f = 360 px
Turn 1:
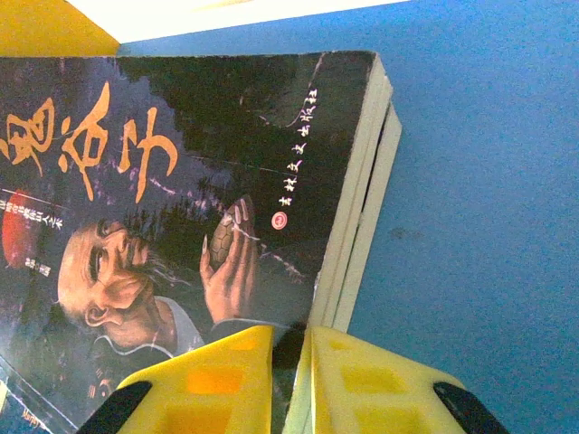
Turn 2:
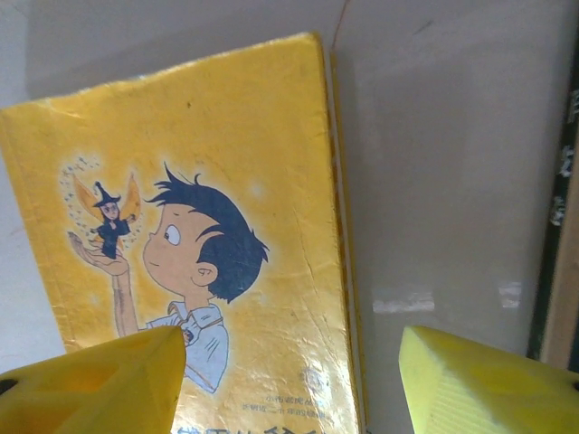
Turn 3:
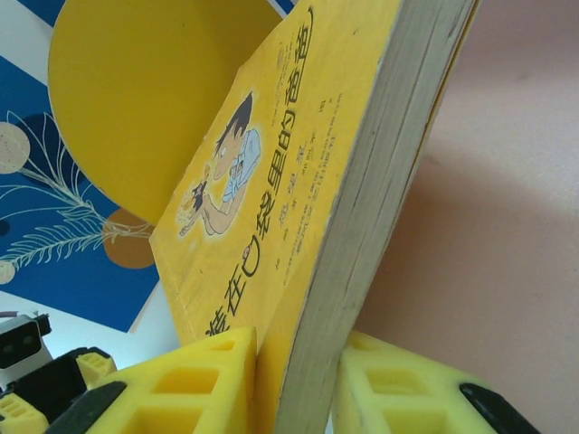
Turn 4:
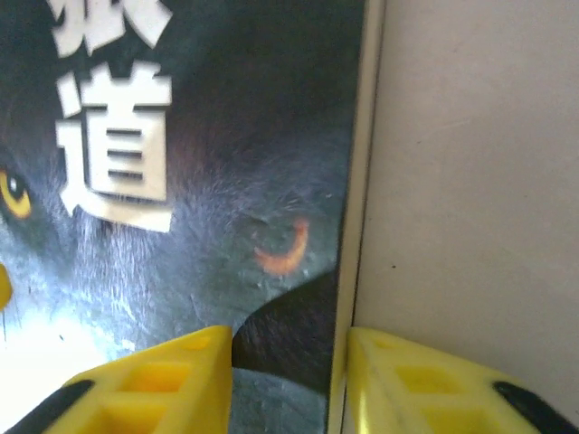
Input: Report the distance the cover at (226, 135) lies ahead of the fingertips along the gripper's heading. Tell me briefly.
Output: That'd be 1.6 cm.
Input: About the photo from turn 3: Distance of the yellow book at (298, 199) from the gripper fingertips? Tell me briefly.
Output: My estimate: 3.9 cm.
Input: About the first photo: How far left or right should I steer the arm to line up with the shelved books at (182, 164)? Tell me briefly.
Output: For the shelved books at (182, 164): 3.8 cm to the left.
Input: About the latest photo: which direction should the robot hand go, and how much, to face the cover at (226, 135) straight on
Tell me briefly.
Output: Slide 1.6 cm to the left and 5.1 cm up.
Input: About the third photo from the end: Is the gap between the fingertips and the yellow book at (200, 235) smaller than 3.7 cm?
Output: no
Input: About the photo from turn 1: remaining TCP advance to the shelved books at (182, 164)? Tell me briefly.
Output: About 4.8 cm along the axis.
